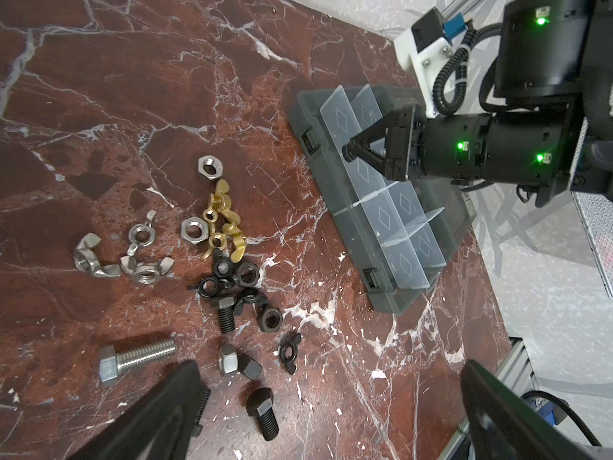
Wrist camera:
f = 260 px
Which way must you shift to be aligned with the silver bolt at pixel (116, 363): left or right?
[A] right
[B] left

[B]

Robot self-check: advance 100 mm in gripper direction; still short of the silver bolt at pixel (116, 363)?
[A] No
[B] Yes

[A]

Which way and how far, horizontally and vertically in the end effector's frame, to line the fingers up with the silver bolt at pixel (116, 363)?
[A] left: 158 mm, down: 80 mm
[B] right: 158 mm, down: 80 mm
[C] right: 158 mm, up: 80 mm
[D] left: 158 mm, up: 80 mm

[A]

